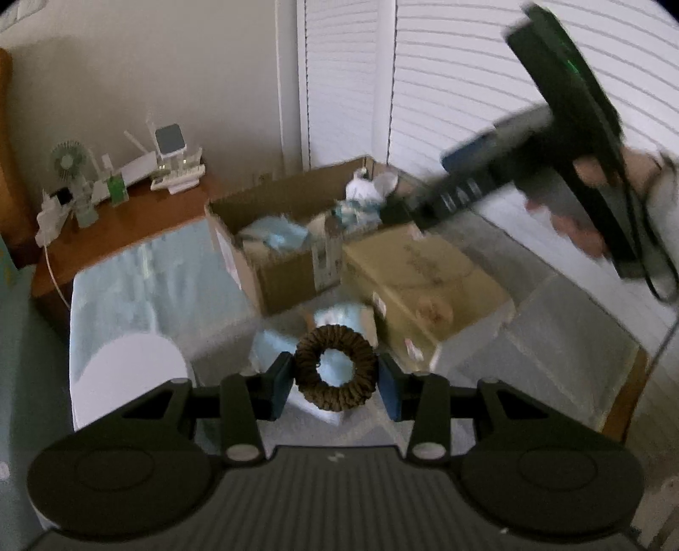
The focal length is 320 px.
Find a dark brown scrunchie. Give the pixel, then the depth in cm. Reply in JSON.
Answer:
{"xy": [336, 368], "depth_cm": 22.5}

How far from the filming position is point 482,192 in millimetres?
148

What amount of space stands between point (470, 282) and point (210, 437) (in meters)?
0.238

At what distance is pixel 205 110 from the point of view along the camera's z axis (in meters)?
0.760

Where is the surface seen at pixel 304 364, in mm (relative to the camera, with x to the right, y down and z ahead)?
(-15, 37, 144)

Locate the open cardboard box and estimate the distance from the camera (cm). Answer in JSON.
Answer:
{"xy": [280, 263], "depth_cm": 26.0}

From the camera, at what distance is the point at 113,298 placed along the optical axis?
0.314 metres

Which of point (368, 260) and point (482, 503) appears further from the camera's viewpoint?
point (368, 260)

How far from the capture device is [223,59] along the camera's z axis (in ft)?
2.256

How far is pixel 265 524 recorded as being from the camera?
0.039 m

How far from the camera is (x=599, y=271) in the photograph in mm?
295

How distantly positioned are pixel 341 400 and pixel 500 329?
0.706 ft

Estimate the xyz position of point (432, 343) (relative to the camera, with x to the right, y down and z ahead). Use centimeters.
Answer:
(6.7, 4.0, 20.8)

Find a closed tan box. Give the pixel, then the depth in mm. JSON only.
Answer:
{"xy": [425, 280], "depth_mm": 246}

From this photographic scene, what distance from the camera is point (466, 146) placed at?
24.4 centimetres

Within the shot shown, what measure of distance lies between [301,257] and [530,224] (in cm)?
32.2

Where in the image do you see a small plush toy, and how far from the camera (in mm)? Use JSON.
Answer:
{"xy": [346, 316], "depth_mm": 241}

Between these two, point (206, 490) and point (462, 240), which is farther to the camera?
point (462, 240)

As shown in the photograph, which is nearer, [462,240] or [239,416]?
[239,416]

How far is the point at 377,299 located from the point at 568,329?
22.5 centimetres

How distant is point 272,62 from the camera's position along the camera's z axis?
30.11 inches
